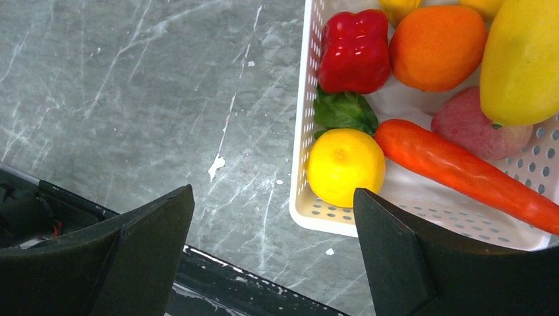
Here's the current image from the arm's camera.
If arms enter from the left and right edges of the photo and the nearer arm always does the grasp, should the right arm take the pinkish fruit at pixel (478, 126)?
yes
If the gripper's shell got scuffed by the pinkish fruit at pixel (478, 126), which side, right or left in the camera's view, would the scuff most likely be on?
right
